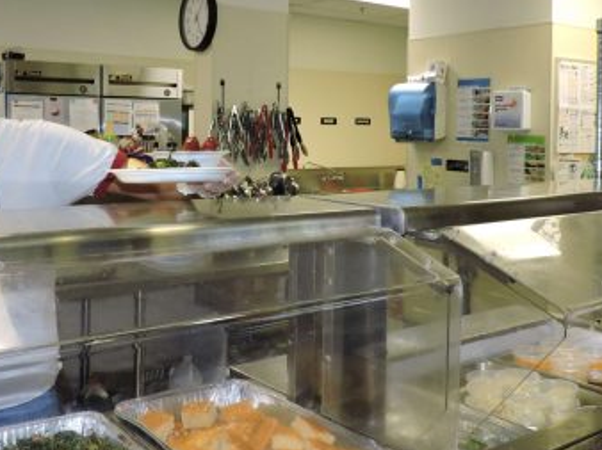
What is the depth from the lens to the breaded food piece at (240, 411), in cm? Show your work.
Opposite edges: (218, 414), (258, 409)
Physical size across the line of sight: about 7.1 cm
Size in pixels = sqrt((258 - 218)^2 + (414 - 409)^2) = 40 px
Focal length: about 740 px
Distance = focal length * physical size / size in pixels = 740 * 7.1 / 40 = 131.3 cm
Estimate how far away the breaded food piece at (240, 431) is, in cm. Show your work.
Opposite edges: (226, 433), (255, 433)
Physical size across the line of sight: about 4.8 cm
Size in pixels = 255 - 226 = 29 px
Distance = focal length * physical size / size in pixels = 740 * 4.8 / 29 = 122.5 cm
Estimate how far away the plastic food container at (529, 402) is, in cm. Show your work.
Opposite edges: (466, 381), (576, 411)
Physical size across the line of sight: about 25.4 cm
Size in pixels = sqrt((576 - 466)^2 + (411 - 381)^2) = 114 px
Distance = focal length * physical size / size in pixels = 740 * 25.4 / 114 = 164.9 cm
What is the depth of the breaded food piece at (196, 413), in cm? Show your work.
Opposite edges: (179, 415), (218, 415)
Physical size across the line of sight: about 6.5 cm
Size in pixels = 218 - 179 = 39 px
Distance = focal length * physical size / size in pixels = 740 * 6.5 / 39 = 123.3 cm
